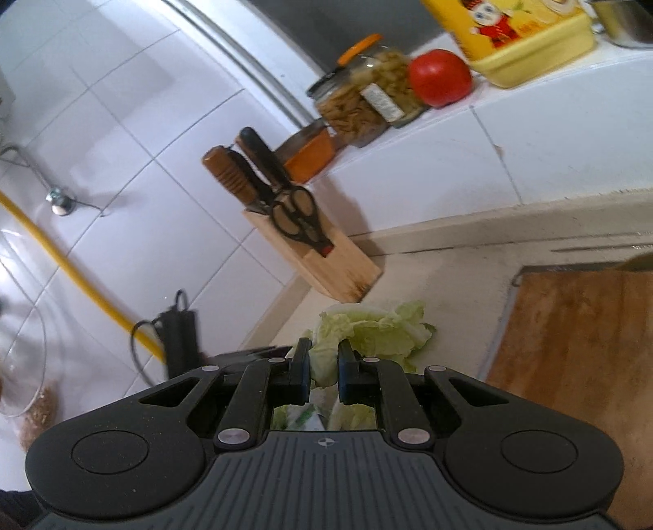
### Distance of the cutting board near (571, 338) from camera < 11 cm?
no

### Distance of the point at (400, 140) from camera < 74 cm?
yes

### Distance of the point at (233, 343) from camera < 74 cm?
yes

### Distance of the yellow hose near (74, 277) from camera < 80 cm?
yes

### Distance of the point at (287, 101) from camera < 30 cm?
no

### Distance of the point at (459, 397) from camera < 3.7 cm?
no

